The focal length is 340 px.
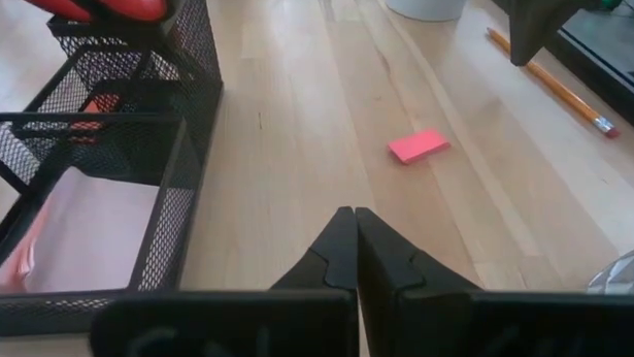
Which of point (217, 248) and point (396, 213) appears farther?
point (396, 213)

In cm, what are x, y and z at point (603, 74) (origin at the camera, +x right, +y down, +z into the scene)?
(26.6, -9.6, 30.7)

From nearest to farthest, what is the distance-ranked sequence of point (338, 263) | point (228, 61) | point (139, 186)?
point (338, 263) < point (139, 186) < point (228, 61)

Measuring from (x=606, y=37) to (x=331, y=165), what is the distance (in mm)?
2952

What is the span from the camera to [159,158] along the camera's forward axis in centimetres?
20.8

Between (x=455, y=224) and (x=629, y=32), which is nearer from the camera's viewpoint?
(x=455, y=224)

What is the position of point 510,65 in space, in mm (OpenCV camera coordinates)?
(200, -117, 343)

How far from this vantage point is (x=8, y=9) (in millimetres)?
376

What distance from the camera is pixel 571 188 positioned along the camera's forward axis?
0.769 feet

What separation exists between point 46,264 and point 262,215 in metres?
0.109

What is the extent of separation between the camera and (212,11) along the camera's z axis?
1.301 feet

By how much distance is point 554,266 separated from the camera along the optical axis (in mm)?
193

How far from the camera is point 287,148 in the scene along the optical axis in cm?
25.1

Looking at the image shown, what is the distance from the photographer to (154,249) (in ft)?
0.481

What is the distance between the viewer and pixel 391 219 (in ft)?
0.693

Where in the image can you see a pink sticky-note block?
[90, 234]

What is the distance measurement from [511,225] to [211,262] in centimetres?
18.5

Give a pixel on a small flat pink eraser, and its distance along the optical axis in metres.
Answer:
(419, 147), 0.249 metres

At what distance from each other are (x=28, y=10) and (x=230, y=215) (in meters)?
0.380
